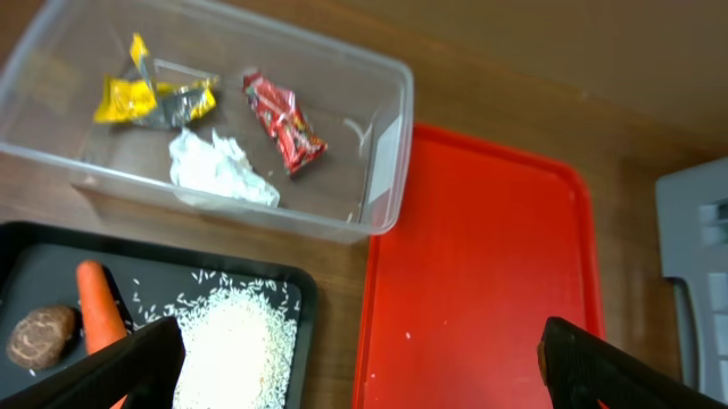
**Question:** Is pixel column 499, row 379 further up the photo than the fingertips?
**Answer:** No.

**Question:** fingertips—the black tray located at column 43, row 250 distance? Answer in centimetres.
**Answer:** About 36.1 centimetres.

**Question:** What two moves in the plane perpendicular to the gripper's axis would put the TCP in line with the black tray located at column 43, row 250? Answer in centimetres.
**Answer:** 28.2 centimetres to the left and 10.5 centimetres down.

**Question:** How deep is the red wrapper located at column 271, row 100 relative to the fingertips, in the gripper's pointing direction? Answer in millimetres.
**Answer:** Roughly 331 millimetres.

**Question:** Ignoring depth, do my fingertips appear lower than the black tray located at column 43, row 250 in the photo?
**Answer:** Yes.

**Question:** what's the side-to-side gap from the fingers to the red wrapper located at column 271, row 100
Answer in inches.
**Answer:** 3.9 inches to the left.

